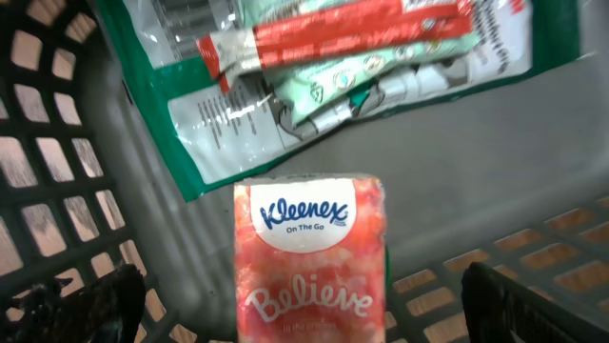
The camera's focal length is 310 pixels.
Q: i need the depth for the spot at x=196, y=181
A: 201 mm
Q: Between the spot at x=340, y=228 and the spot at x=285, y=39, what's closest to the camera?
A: the spot at x=340, y=228
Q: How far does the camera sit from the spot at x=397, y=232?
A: 215 mm
